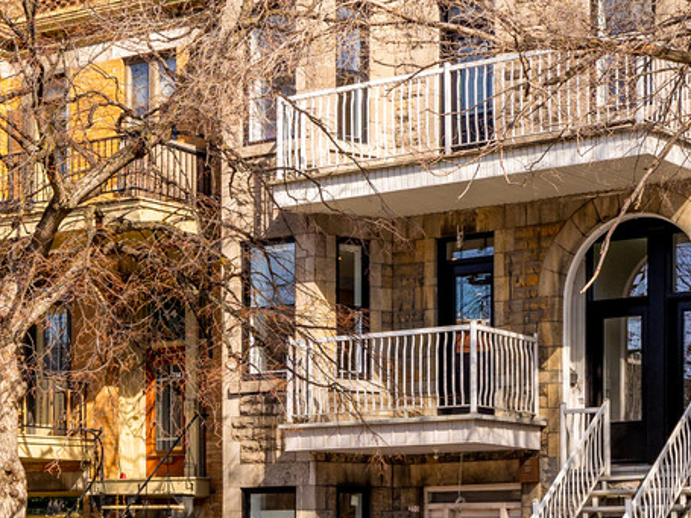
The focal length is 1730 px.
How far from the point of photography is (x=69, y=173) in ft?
83.5

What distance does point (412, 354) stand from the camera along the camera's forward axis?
21.6 m

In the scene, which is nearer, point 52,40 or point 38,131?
point 38,131

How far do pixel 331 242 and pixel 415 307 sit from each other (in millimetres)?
1412

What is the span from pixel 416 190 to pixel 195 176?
5.16 meters

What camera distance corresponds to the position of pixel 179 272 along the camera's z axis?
2119cm

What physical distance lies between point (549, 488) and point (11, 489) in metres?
6.04

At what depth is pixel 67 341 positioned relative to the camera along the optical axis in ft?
88.3

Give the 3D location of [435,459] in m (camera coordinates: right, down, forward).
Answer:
(1.14, 2.55, 22.10)

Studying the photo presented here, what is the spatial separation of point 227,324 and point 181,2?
15.1 ft

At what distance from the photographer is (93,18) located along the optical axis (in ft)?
69.9

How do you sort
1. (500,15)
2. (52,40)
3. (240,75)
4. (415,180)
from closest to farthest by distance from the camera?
(500,15) → (240,75) → (415,180) → (52,40)

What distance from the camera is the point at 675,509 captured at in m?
18.6

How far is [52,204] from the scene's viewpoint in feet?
59.3

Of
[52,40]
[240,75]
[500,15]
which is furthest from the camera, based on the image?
[52,40]

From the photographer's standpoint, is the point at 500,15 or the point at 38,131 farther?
the point at 38,131

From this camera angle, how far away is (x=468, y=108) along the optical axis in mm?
20761

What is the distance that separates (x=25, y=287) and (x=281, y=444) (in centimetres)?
592

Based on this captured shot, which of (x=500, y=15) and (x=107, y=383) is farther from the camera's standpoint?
(x=107, y=383)

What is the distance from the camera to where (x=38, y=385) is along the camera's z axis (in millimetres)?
22932

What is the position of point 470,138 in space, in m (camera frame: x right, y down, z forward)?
(1.48, -1.42, 20.47)

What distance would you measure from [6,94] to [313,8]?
15.8 ft

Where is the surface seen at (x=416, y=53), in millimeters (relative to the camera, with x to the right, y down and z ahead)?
(934, -2685, 22629)
